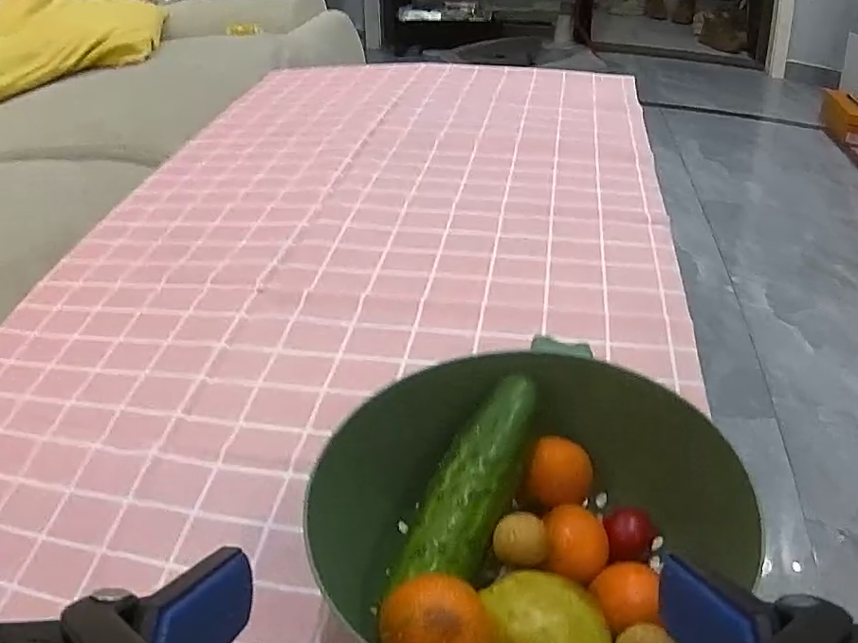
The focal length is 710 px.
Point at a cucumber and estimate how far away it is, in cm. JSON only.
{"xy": [470, 489], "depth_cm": 31.8}
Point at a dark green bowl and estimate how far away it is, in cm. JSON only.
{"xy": [660, 459], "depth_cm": 35.4}
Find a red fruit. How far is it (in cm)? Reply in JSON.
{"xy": [629, 527], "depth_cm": 34.8}
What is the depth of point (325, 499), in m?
0.31
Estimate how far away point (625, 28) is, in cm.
320.3
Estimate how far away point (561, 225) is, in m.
0.65
